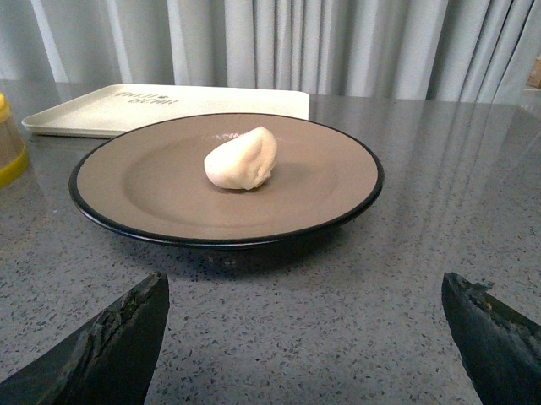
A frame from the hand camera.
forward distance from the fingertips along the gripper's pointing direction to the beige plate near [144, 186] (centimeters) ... 15.6
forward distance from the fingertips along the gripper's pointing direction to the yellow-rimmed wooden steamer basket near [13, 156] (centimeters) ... 23.4
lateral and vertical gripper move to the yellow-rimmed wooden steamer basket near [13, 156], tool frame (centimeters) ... 26.3 to the left / 5.2 down
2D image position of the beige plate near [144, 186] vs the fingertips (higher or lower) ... higher
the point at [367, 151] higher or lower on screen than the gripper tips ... higher
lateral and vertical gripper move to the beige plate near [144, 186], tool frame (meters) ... 0.106 to the left / 0.046 down
